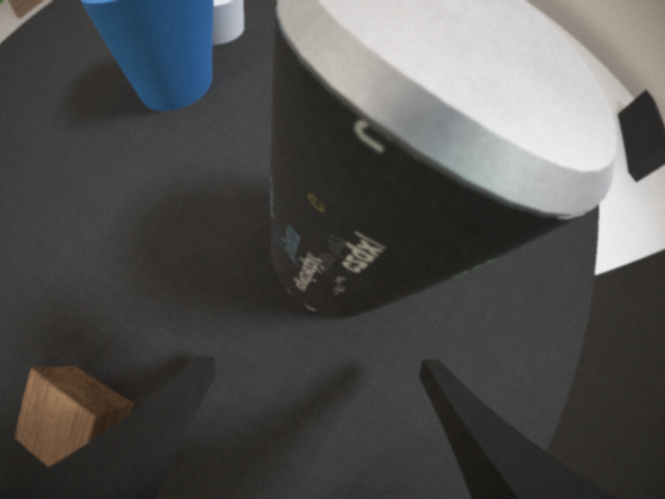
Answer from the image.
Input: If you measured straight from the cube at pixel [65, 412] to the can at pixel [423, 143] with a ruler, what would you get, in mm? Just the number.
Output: 134
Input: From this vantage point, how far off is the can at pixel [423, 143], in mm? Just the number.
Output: 29
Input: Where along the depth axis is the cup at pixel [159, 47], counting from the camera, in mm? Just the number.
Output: 110
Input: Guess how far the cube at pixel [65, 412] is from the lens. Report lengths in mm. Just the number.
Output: 74
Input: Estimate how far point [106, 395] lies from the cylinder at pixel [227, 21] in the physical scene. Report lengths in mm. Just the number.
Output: 231
